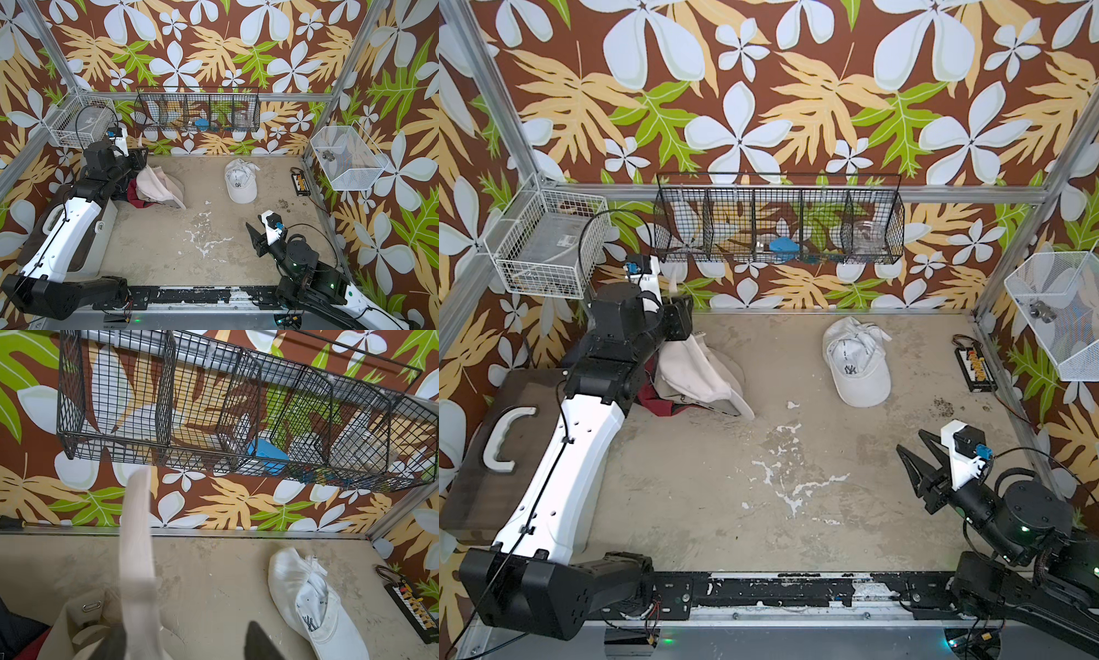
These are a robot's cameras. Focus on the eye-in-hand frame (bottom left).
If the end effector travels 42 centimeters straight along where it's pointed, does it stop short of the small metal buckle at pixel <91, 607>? no
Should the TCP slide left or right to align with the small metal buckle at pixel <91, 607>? Left, no doubt.
